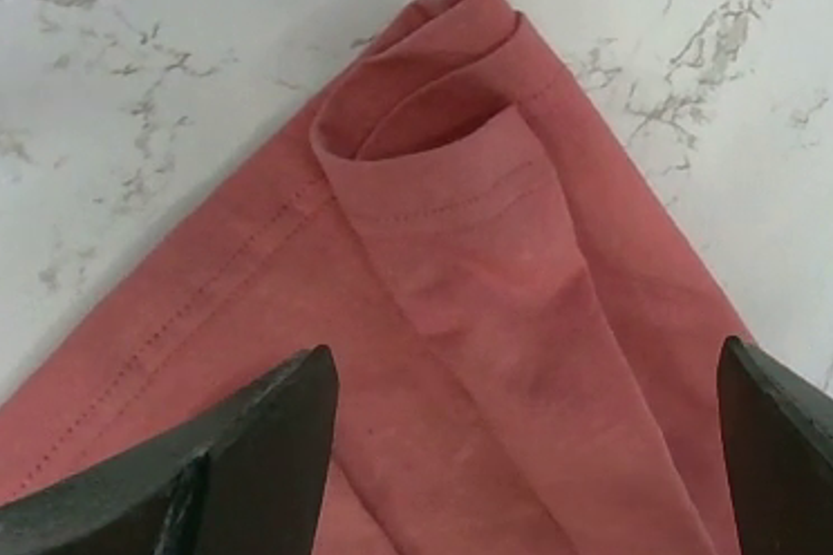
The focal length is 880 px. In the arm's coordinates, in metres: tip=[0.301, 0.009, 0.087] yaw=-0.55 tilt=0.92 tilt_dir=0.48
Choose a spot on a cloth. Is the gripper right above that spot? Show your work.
Cloth: at (446, 224)
Going straight down, the gripper lands at: (351, 308)
Error right in the image ~ 0.013 m
Error up in the image ~ 0.021 m
Image right, in the arm's axes = (cos(yaw), sin(yaw)) = (cos(-0.55), sin(-0.55)) = (0.853, -0.523)
Image up, in the arm's axes = (-sin(yaw), cos(yaw)) = (0.523, 0.853)
Move = error right * image right + error up * image up = 0.013 * (0.853, -0.523) + 0.021 * (0.523, 0.853) = (0.022, 0.011) m
Goal = tip + move = (0.301, 0.009) + (0.022, 0.011) = (0.323, 0.020) m
Distance to move = sqrt(0.022**2 + 0.011**2) = 0.025 m
Lined up (within 0.02 m)? 0.025 >= 0.02, so no
